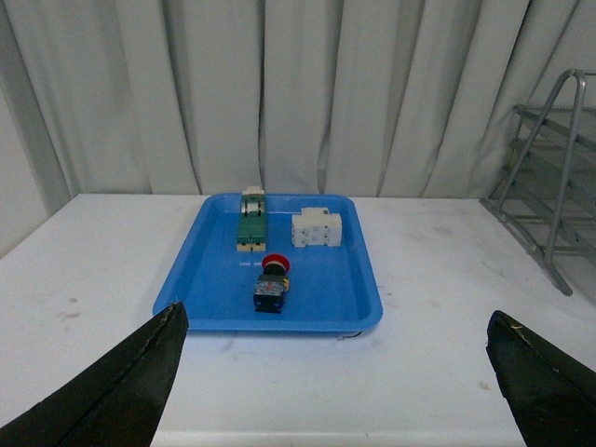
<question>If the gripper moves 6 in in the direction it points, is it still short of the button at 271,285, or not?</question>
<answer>Yes.</answer>
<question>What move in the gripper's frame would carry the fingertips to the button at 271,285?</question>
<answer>Left: 1.6 in, down: 8.8 in, forward: 11.4 in.</answer>
